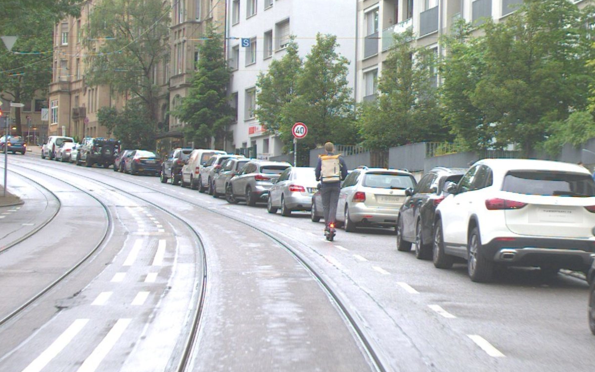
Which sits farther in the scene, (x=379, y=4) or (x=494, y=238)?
(x=379, y=4)

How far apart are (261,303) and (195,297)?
70 centimetres

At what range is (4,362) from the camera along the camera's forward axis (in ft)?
40.7

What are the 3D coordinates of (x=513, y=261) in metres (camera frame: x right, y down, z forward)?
(2.76, 0.96, 21.57)

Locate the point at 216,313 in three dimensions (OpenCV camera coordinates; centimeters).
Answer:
(-77, 120, 1605)

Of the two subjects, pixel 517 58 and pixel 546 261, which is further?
pixel 517 58

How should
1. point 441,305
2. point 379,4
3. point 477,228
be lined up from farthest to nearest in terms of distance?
point 379,4
point 477,228
point 441,305

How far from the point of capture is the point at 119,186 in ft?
226

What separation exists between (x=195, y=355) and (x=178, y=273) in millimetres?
7923

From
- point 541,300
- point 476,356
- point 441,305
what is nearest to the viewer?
point 476,356

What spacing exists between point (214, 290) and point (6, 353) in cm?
581

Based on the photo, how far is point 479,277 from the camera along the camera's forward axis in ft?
70.7

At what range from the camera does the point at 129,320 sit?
1526 centimetres

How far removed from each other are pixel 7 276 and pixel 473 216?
21.2 feet

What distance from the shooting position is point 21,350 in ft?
43.4

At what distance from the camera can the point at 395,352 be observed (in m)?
13.0

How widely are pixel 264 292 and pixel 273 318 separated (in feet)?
9.22

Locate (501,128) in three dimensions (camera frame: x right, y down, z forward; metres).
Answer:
(5.41, -1.52, 44.77)

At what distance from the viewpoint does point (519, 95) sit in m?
41.2

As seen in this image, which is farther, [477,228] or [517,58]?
[517,58]

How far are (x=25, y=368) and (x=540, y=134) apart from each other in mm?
31313

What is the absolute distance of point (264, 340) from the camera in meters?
13.6

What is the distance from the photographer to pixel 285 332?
14651 millimetres
